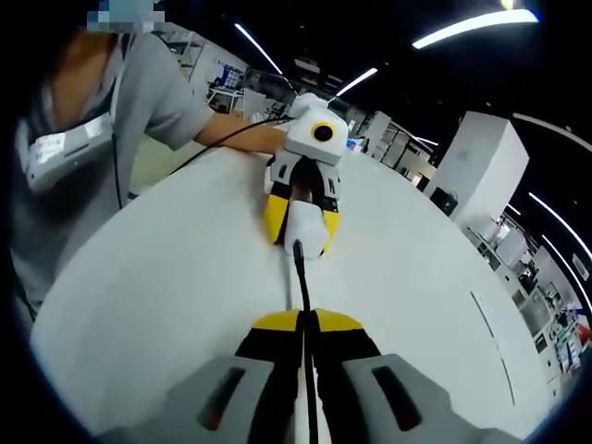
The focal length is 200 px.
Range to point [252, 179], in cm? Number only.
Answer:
28.4
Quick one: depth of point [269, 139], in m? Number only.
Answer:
0.357
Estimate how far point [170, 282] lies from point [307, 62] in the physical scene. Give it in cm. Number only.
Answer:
614.2
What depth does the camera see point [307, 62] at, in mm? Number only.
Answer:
4094
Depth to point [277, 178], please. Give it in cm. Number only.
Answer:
20.5
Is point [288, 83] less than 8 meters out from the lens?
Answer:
yes
